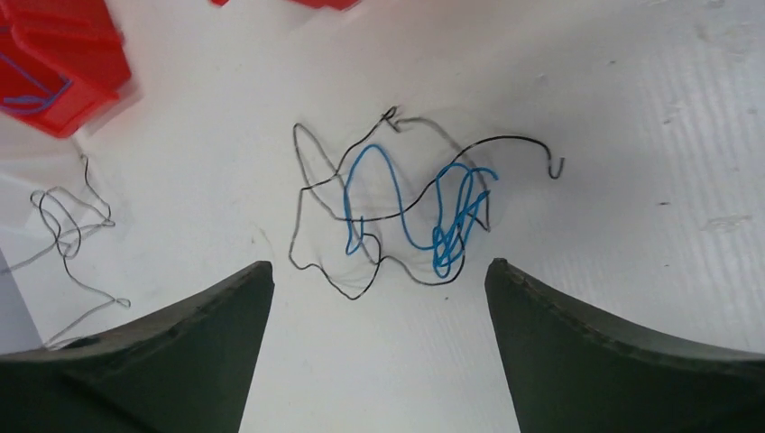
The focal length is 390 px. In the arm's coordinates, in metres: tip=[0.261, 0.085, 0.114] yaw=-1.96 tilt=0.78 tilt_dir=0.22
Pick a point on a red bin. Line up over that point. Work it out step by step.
Red bin: pixel (65, 69)
Where the gripper would land: (459, 208)
Error right in the image: about -0.311 m
Error up in the image: about 0.090 m
Image right, in the arm's axes = (cos(yaw), sin(yaw)) = (cos(-1.96), sin(-1.96)) = (-0.379, -0.925)
Image up, in the arm's axes = (-sin(yaw), cos(yaw)) = (0.925, -0.379)
Move = error right * image right + error up * image up = -0.311 * (-0.379, -0.925) + 0.090 * (0.925, -0.379) = (0.201, 0.254) m
Goal = tip + move = (0.261, 0.085) + (0.201, 0.254) = (0.462, 0.339) m
Distance to move = sqrt(0.201^2 + 0.254^2) = 0.324 m
Lined up before moving (within 0.02 m)? 0.324 >= 0.02, so no
